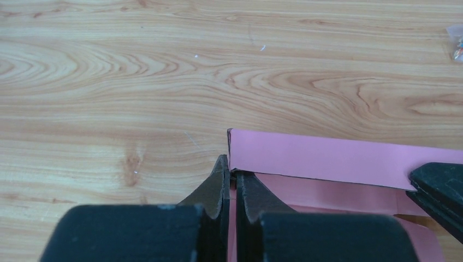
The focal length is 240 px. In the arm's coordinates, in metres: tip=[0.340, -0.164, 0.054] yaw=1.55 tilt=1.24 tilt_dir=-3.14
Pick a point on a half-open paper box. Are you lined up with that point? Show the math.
Half-open paper box: pixel (328, 174)
Spot straight below the gripper: (233, 160)
Gap right in the picture ≈ 0.046 m
Gap up in the picture ≈ -0.016 m
Picture right, in the arm's axes = (cos(yaw), sin(yaw)) = (cos(1.55), sin(1.55)) = (0.021, 1.000)
Picture up, in the arm's axes = (-sin(yaw), cos(yaw)) = (-1.000, 0.021)
Move = gap right × picture right + gap up × picture up = 0.046 × (0.021, 1.000) + (-0.016) × (-1.000, 0.021) = (0.017, 0.046) m
Goal = tip + move = (0.340, -0.164) + (0.017, 0.046) = (0.357, -0.118) m
Distance to move = √(0.017² + 0.046²) = 0.049 m
Lined up (within 0.02 m)? 0.049 ≥ 0.02, so no
